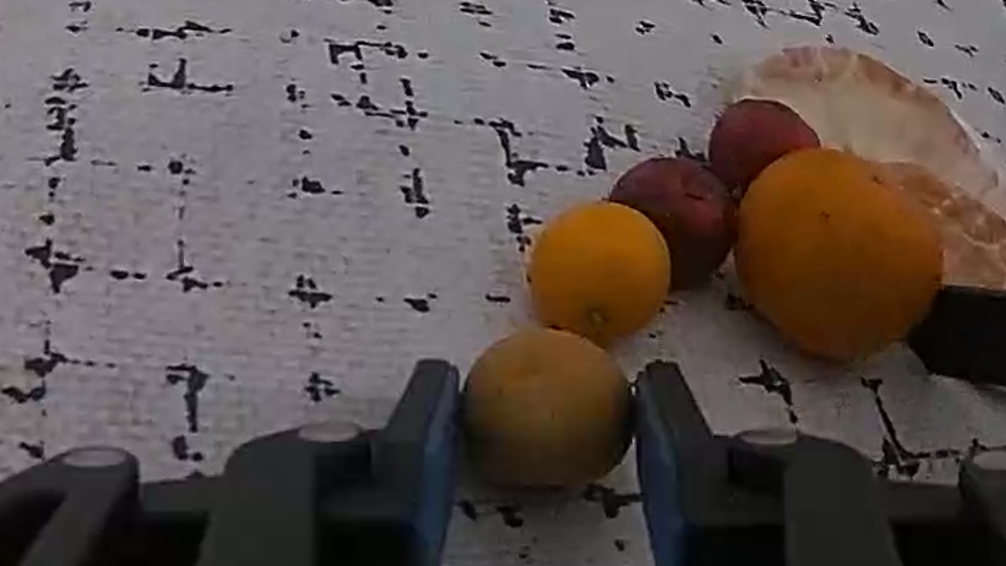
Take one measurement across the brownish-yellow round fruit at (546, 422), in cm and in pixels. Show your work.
Actual span: about 2.2 cm
Edges: (546, 329), (546, 488)
Apparent span = 488 - 329 = 159 px
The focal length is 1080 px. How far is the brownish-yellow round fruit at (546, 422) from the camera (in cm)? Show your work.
Distance = focal length * actual span / apparent span = 1080 * 2.2 / 159 = 14.9 cm
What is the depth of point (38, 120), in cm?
18.3
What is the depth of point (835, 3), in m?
0.32
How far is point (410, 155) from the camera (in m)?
0.21
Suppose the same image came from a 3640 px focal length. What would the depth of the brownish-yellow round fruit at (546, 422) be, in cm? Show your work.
Distance = focal length * actual span / apparent span = 3640 * 2.2 / 159 = 50.4 cm
